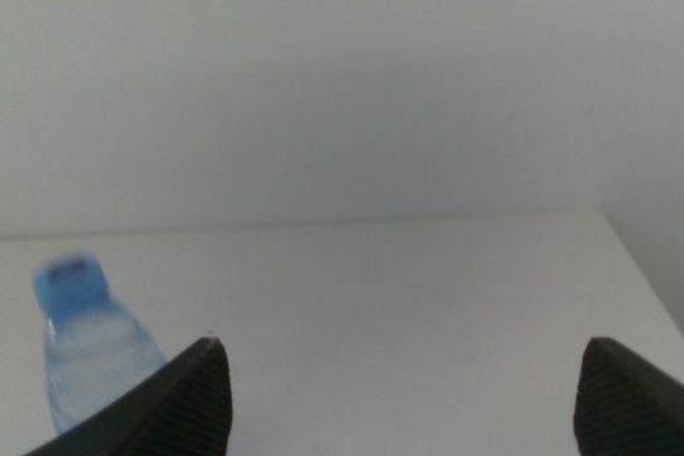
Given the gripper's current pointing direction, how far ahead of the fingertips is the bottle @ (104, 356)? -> 5.6 in
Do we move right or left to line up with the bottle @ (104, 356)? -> left
